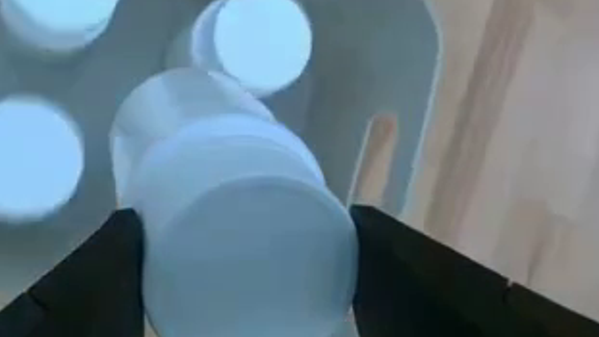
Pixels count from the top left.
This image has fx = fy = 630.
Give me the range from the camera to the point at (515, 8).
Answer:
Somewhere near 0.363 meters.
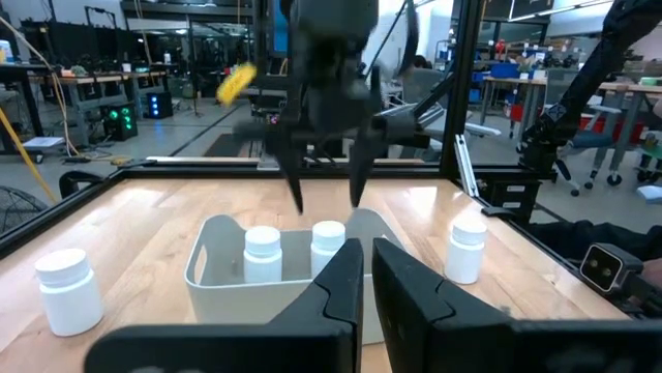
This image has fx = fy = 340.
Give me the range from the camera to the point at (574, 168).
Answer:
Somewhere near 3.541 meters.
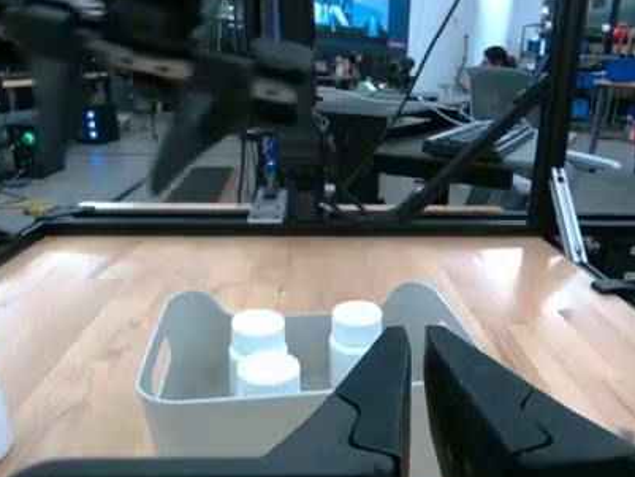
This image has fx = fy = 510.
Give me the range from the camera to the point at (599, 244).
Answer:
Somewhere near 0.768 meters.
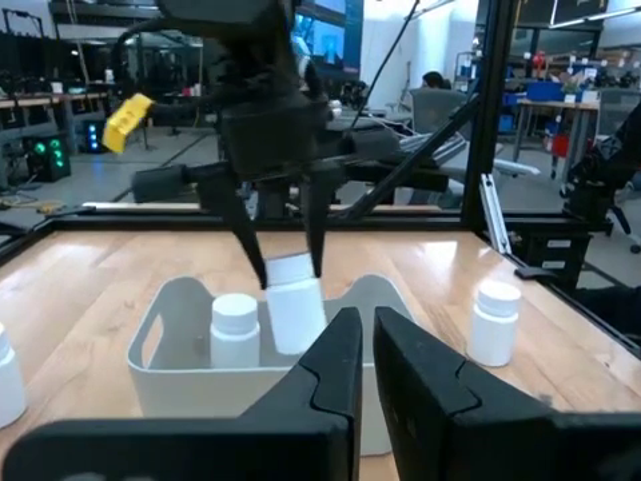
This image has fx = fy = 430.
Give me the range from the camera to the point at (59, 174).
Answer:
Somewhere near 3.649 meters.
